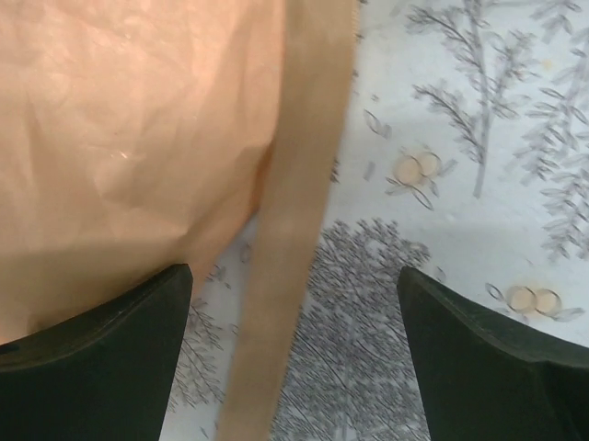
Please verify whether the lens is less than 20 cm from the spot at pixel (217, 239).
Yes.
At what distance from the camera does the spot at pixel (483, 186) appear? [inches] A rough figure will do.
5 in.
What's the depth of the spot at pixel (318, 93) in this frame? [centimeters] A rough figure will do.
14 cm.
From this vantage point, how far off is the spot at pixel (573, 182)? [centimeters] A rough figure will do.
12 cm.
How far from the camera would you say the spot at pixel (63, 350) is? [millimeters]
73 mm.
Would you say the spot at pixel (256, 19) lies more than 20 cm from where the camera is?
No.
